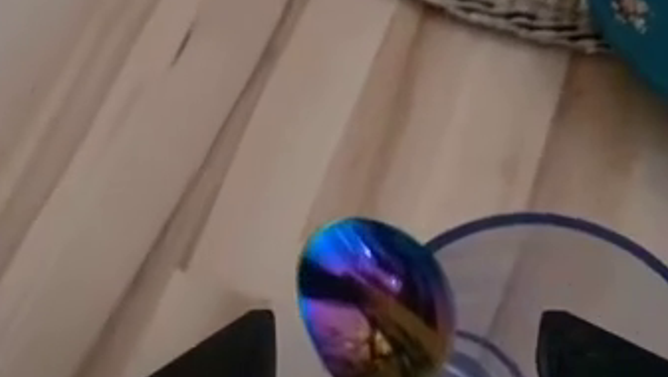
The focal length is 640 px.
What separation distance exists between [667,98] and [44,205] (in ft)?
0.955

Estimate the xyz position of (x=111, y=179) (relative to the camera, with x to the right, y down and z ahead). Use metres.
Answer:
(-0.102, -0.004, 0.301)

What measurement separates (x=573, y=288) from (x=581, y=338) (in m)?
0.215

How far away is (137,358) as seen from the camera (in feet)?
0.897

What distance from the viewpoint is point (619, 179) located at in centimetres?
31.0

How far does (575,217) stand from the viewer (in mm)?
303

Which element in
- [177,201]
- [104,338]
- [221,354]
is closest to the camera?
[221,354]

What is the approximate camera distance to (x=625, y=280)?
29.3 centimetres

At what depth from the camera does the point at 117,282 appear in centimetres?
28.5

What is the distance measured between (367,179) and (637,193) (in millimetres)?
132

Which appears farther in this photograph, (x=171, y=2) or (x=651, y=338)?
(x=171, y=2)

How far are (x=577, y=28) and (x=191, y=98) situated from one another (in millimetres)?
200

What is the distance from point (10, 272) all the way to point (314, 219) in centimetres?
13.5

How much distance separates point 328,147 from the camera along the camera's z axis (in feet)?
1.018

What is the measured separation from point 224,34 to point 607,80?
196mm

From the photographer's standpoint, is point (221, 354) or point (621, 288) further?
point (621, 288)

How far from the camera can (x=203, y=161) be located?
30.6 cm

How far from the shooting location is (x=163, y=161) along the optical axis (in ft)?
1.001

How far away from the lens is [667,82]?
31.0cm

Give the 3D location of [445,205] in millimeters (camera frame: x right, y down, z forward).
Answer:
(53, 8, 302)

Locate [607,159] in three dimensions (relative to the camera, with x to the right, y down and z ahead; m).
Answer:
(0.135, -0.014, 0.313)

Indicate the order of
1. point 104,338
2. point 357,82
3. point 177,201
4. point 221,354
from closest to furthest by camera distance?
point 221,354 → point 104,338 → point 177,201 → point 357,82
